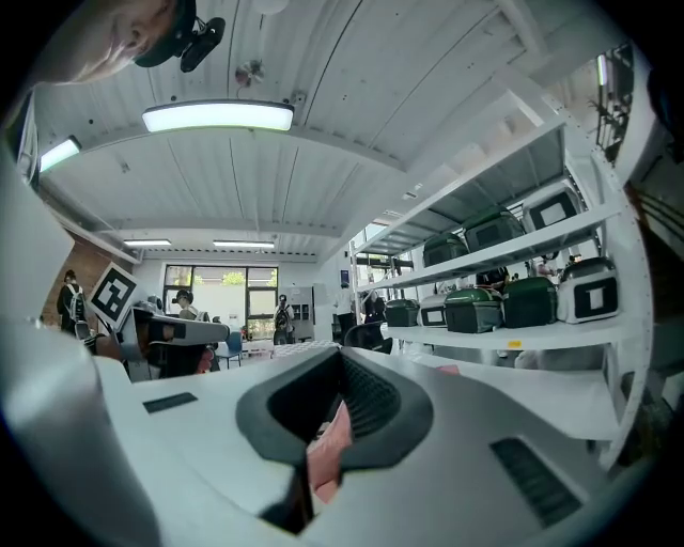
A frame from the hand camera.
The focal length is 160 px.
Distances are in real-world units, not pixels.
Input: Tell me the distance between pixel x=431, y=149 and pixel x=202, y=269.
Output: 18.5 ft
Input: Pixel x=196, y=227 is less than 5 ft from camera, true? Reply YES or NO.
Output: NO
Input: Which of pixel x=218, y=208 and pixel x=202, y=269 is at the greater distance from the camera?
Output: pixel x=202, y=269
Input: Find the depth of pixel x=360, y=127.
Output: 4.2 ft
Input: How far off is pixel x=395, y=175 from whoever took this picture?
Output: 6.0 ft
Input: I'm checking: pixel x=378, y=212 further than 5 ft from the camera? Reply YES or NO.
Output: YES
Input: Is the gap between the camera and pixel x=431, y=149 smaller than 2 ft? Reply YES or NO.
Output: NO
